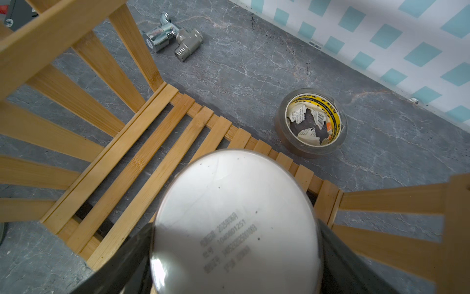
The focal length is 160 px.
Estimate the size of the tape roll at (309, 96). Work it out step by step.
Actual size ≈ 10.3 cm
Edge pixels: (279, 108), (344, 140)
Size in pixels = √((344 − 279)² + (140 − 108)²) = 72 px
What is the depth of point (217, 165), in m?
0.099
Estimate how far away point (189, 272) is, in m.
0.079
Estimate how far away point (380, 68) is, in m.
0.317
